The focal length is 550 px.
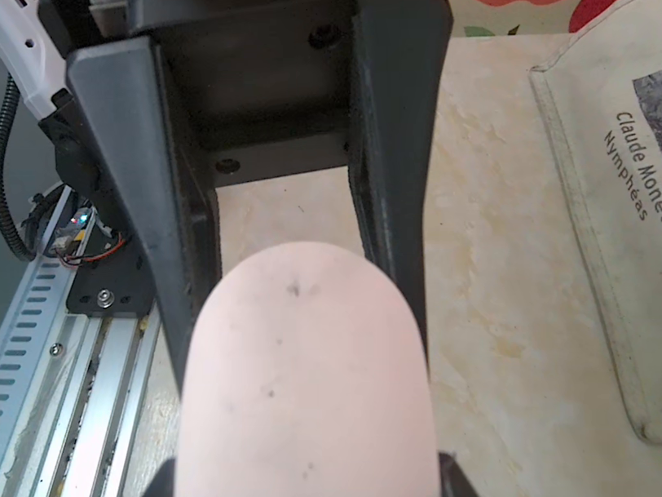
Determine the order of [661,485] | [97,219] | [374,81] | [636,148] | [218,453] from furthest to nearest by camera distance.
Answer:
[97,219], [636,148], [661,485], [374,81], [218,453]

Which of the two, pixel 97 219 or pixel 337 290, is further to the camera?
pixel 97 219

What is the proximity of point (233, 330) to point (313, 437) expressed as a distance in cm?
1.9

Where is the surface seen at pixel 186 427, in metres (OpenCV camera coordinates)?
(-0.023, 0.025, 0.087)

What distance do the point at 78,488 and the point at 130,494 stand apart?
37 mm

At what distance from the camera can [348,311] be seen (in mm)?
89

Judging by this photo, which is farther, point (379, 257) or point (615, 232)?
point (615, 232)

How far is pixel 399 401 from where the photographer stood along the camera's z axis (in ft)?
0.28

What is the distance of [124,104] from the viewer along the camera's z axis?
0.363 feet

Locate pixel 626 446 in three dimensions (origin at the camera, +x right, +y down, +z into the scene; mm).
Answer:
(193, 119, 392)

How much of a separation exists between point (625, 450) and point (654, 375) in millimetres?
54

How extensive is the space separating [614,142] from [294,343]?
45.7cm

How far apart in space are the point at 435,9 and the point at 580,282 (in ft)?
1.29

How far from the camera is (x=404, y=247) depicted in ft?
0.40

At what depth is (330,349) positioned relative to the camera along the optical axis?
8.5cm

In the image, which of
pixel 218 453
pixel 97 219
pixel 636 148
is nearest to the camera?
pixel 218 453

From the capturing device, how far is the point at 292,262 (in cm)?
9.1

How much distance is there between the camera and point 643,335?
0.42 metres

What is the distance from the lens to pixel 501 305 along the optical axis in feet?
1.48

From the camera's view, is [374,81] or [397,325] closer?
[397,325]

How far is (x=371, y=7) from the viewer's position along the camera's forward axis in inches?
4.49

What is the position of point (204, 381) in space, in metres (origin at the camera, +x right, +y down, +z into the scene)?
(-0.020, 0.019, 0.087)
